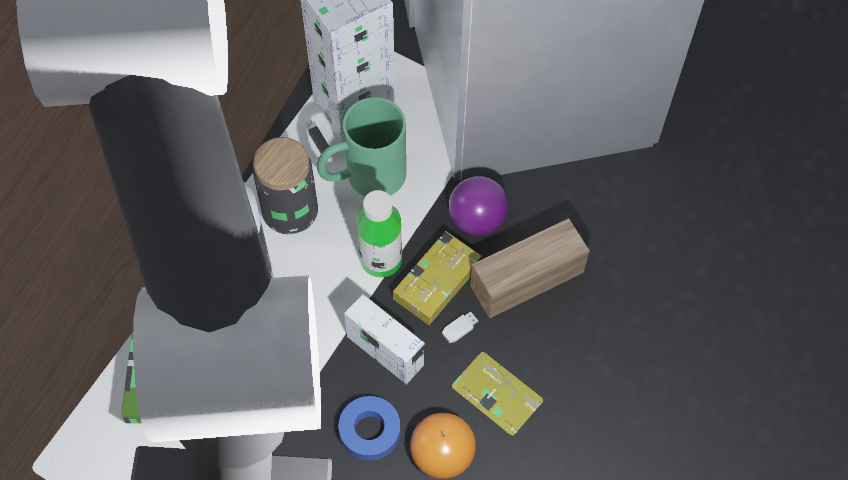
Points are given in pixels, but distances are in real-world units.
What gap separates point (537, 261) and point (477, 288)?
7.4cm

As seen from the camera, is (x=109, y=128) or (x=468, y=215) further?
(x=468, y=215)

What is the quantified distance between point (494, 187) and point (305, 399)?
738 mm

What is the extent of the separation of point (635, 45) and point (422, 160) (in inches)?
12.20

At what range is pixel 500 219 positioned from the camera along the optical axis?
4.731 feet

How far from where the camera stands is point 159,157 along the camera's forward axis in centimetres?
70.2

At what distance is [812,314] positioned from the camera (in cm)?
143.9

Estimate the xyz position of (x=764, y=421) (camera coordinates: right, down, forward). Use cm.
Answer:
(36.3, 19.3, 138.4)

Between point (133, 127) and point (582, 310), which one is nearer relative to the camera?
point (133, 127)

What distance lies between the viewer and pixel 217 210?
2.357 ft

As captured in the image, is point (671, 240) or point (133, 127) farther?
point (671, 240)

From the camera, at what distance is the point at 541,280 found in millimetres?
1414

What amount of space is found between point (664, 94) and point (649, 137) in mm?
91

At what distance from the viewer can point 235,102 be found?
2.416m

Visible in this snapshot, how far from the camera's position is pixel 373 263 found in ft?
4.672

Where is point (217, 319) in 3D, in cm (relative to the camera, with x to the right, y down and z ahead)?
(-11.5, 4.4, 72.5)

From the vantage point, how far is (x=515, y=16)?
4.059 feet
